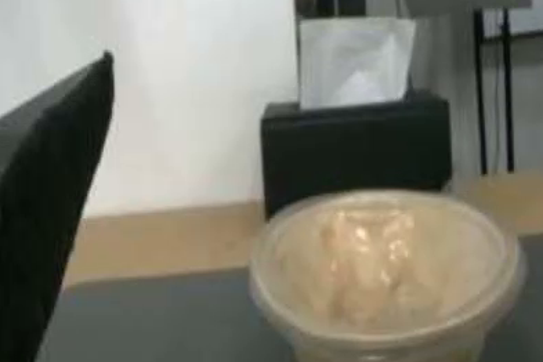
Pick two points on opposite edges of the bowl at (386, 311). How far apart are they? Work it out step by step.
Real size ≈ 14.3 cm
Endpoints: (257, 242), (477, 360)
Size in the image = √((477 - 257)² + (360 - 242)²) = 250 px
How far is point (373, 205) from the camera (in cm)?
49.0
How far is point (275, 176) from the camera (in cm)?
70.1
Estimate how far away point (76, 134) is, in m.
0.11
